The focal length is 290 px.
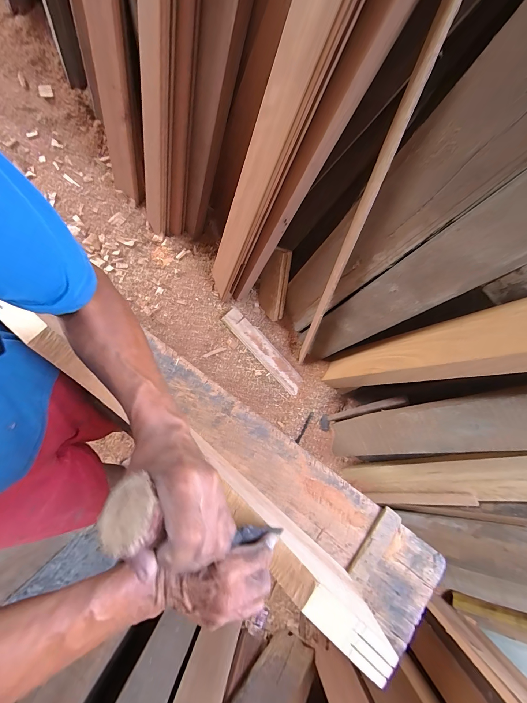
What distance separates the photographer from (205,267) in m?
0.93

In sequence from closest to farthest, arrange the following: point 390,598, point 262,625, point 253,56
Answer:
point 390,598 < point 253,56 < point 262,625

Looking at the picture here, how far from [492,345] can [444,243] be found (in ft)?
0.62

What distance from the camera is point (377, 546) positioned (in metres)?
0.52

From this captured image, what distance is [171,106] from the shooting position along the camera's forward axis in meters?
0.63

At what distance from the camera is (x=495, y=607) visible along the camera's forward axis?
81.1 centimetres

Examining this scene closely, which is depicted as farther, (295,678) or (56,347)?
(295,678)

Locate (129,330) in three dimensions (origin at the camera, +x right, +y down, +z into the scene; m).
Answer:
(-0.156, -0.025, 0.336)

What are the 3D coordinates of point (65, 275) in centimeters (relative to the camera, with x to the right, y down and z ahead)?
(-19.5, -7.4, 28.3)

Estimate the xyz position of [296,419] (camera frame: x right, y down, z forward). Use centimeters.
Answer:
(11.3, 23.0, 97.3)

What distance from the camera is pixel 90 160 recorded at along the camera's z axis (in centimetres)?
90.7

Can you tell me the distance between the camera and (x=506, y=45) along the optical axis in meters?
0.34

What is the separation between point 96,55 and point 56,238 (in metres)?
0.72

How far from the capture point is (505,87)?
0.35 metres

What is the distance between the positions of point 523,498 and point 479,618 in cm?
51.8

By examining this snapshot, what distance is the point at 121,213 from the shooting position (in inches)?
35.91

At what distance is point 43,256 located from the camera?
0.861 feet

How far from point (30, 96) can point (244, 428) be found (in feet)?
3.83

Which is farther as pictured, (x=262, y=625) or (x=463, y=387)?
(x=262, y=625)

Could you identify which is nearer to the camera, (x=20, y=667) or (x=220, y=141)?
(x=20, y=667)

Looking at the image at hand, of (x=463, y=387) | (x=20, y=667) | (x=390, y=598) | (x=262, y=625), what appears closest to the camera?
(x=20, y=667)

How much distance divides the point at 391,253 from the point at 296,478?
0.48 meters

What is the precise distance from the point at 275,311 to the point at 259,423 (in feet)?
1.46
